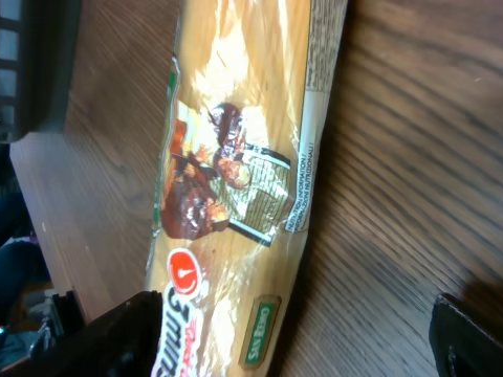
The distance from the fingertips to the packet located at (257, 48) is 82 millimeters.
